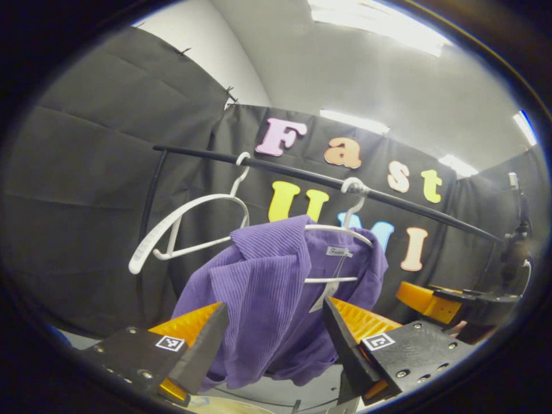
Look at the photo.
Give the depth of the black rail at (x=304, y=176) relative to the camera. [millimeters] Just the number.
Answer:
325
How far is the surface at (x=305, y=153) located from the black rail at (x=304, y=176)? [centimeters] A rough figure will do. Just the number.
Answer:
85
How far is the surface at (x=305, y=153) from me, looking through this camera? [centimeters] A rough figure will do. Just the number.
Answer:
110
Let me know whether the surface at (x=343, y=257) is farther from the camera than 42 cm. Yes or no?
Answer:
no
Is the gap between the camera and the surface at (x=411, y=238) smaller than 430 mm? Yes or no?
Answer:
no
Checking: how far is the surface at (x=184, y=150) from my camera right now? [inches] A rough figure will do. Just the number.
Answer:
15
